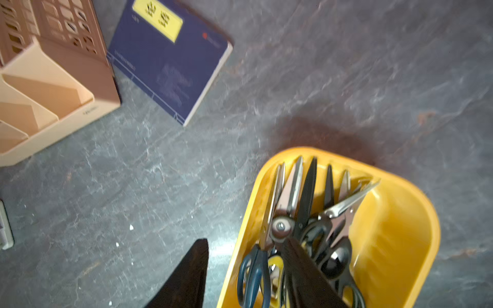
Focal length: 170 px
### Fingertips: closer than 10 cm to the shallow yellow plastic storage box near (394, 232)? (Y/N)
N

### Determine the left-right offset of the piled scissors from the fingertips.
My estimate is 9.2 cm to the right.

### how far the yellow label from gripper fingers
I'd put it at 30.6 cm.

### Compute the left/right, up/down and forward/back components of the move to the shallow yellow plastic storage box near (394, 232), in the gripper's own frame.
Move the gripper 16.8 cm to the right, 7.4 cm down and 7.4 cm forward.

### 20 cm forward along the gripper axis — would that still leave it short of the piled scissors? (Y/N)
N

